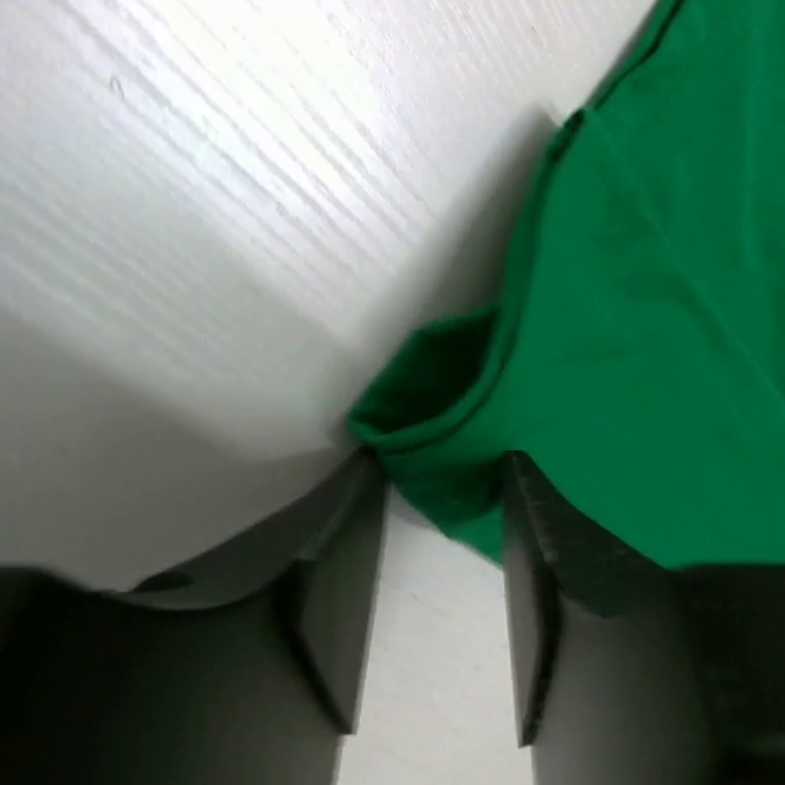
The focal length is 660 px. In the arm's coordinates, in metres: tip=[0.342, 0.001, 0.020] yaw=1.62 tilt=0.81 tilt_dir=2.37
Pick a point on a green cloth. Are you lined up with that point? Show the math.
Green cloth: at (743, 342)
Where the gripper would land, going straight down: (436, 461)
Error right in the picture ≈ 0.130 m
Error up in the picture ≈ 0.004 m
Picture right, in the arm's axes = (cos(yaw), sin(yaw)) = (cos(1.62), sin(1.62)) = (-0.049, 0.999)
Picture up, in the arm's axes = (-sin(yaw), cos(yaw)) = (-0.999, -0.049)
Move = error right × picture right + error up × picture up = 0.130 × (-0.049, 0.999) + 0.004 × (-0.999, -0.049) = (-0.010, 0.130) m
Goal = tip + move = (0.342, 0.001) + (-0.010, 0.130) = (0.332, 0.131) m
Distance to move = √((-0.010)² + 0.130²) = 0.130 m
Lined up (within 0.02 m)? 0.130 ≥ 0.02, so no
